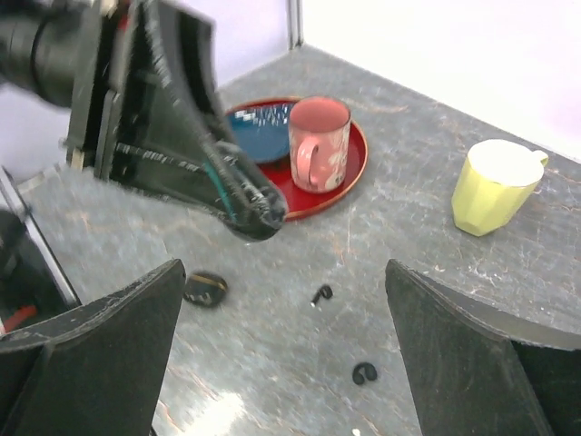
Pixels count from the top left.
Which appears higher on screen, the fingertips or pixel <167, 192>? pixel <167, 192>
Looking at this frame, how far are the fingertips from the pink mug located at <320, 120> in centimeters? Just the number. 37
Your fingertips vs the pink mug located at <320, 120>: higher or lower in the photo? lower
